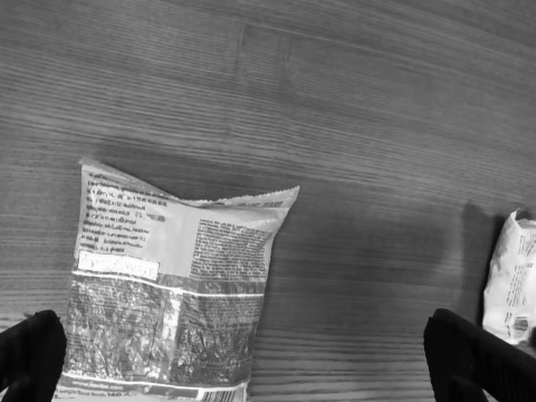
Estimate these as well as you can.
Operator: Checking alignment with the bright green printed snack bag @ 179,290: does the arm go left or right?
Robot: Left.
